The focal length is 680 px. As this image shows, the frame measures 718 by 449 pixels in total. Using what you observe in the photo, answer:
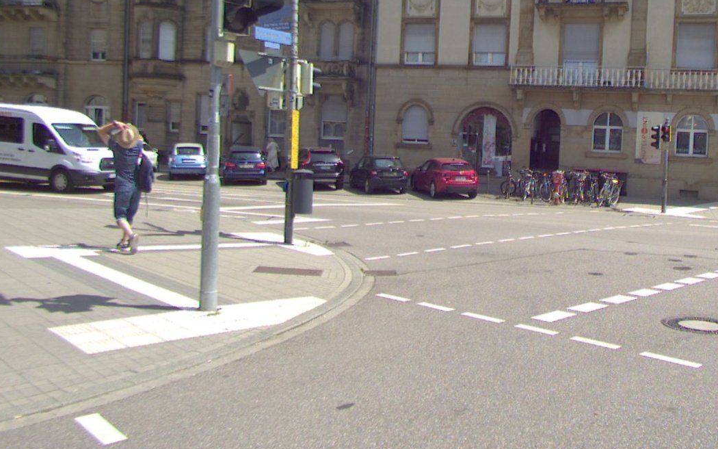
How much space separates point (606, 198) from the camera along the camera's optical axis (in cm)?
2511

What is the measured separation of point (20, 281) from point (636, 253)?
30.4 ft

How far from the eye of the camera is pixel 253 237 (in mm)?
12956

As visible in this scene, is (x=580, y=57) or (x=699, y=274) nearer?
(x=699, y=274)

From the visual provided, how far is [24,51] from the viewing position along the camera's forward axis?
42012 mm

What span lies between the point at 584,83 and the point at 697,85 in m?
4.74

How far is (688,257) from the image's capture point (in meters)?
11.0

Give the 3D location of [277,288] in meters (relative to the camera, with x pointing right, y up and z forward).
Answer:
(-0.91, -0.70, 8.20)

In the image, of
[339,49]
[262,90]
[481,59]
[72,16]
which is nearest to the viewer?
[262,90]

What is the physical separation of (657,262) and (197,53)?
104ft

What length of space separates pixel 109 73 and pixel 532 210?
91.8ft

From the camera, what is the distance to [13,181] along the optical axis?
2202 centimetres

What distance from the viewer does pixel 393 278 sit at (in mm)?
9209

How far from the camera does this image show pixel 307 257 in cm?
1093

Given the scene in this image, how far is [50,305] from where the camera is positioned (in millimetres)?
6997

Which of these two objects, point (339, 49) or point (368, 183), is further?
point (339, 49)

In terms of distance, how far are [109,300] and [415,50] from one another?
27259mm

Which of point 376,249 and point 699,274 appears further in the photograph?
point 376,249

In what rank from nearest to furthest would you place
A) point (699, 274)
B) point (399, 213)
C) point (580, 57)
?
point (699, 274), point (399, 213), point (580, 57)

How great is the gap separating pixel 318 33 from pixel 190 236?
24.1 metres

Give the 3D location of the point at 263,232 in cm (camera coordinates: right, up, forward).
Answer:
(-182, -13, 1384)

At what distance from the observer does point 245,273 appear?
910cm

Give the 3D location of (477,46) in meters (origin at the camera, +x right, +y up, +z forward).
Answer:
(5.57, 8.05, 31.20)
